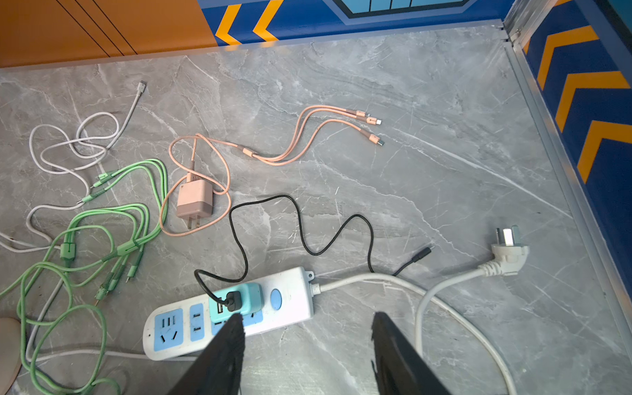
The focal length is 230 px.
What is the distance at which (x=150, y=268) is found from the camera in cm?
31.0

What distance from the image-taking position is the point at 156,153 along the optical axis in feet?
1.25

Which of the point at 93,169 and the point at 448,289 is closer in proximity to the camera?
the point at 448,289

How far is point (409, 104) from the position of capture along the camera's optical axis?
1.205 feet

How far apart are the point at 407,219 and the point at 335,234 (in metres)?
0.10

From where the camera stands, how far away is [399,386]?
0.07 meters

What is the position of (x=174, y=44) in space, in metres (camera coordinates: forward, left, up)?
(0.498, 0.316, 0.318)

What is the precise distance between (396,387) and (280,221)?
0.831 ft

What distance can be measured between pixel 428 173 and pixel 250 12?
0.43 m

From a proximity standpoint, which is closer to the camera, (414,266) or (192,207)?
(414,266)

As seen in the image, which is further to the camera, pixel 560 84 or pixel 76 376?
pixel 560 84

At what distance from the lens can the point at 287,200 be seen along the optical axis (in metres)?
0.33

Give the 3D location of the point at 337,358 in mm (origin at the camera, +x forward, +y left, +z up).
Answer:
(256, -23, -163)

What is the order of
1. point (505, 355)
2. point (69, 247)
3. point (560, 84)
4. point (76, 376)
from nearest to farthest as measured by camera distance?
point (505, 355)
point (76, 376)
point (69, 247)
point (560, 84)

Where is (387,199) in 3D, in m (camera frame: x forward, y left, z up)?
(0.315, -0.095, -0.003)

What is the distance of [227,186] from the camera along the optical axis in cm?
31.9

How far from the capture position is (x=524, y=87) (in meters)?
0.37

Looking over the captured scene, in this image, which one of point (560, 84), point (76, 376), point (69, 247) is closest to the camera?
point (76, 376)

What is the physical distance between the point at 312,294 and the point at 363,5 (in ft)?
1.56

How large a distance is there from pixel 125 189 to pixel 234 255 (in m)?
0.22

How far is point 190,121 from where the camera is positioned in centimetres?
39.9

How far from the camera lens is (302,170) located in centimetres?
34.3

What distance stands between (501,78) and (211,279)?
0.51 meters
